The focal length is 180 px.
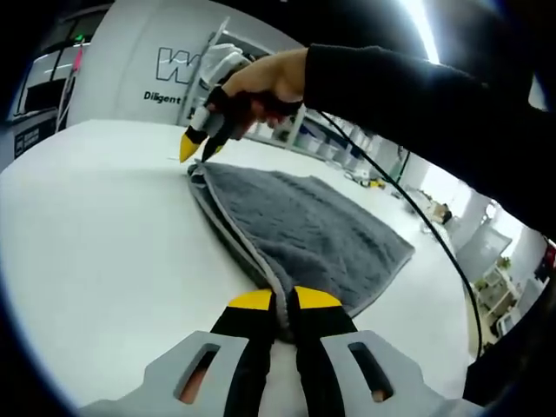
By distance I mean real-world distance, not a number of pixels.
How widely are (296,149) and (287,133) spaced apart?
0.463 m

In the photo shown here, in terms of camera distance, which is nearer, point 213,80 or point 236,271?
point 236,271

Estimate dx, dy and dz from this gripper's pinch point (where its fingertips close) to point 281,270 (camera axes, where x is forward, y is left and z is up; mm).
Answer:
(13, -3, 2)

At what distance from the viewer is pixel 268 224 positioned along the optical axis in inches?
8.31

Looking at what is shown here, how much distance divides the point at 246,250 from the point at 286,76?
0.185m

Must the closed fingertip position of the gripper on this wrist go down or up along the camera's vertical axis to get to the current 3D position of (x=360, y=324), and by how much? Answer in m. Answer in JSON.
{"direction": "down", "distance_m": 0.050}

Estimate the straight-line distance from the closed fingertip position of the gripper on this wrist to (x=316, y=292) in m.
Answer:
0.033

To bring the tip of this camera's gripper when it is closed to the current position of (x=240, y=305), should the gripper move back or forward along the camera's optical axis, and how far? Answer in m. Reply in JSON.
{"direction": "back", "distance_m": 0.039}

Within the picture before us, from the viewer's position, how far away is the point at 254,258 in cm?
14.1

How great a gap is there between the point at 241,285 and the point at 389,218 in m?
0.568

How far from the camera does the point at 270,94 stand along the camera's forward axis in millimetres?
203

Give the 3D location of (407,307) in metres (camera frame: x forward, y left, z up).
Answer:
(0.156, -0.150, -0.119)

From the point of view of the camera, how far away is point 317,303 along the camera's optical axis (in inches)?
3.48

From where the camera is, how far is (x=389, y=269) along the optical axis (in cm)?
21.8

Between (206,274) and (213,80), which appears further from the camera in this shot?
(213,80)

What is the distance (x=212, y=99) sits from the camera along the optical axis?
20.6cm

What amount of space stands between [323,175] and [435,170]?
5.519 meters

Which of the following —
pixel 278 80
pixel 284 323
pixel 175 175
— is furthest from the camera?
pixel 175 175

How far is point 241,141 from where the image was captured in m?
0.902

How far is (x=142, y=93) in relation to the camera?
59.00 inches

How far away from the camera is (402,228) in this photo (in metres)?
0.487

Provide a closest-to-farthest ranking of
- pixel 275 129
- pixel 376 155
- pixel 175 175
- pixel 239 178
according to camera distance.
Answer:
pixel 175 175, pixel 239 178, pixel 275 129, pixel 376 155

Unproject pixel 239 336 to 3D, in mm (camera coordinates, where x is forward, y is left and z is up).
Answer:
(60, 17, -53)

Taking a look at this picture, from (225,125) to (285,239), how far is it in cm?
18.7

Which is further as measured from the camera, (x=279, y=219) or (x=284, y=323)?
(x=279, y=219)

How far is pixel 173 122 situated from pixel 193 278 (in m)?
2.648

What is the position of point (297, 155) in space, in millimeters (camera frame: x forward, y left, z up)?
(1113, -99, 321)
